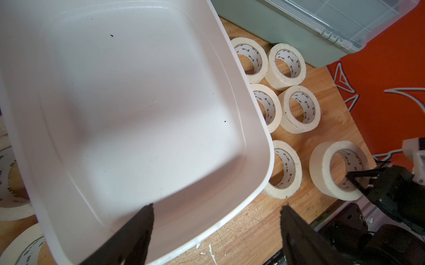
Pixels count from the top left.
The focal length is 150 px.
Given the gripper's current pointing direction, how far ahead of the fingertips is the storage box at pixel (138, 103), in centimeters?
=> roughly 22.8 centimeters
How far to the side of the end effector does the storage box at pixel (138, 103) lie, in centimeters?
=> 15.3 centimeters to the left
